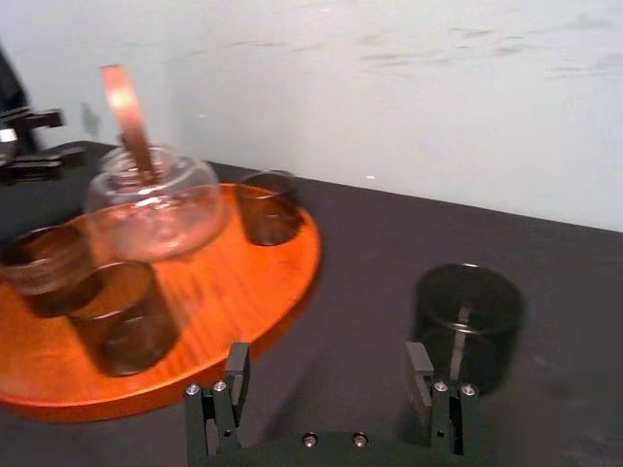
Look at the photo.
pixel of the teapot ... [152, 209]
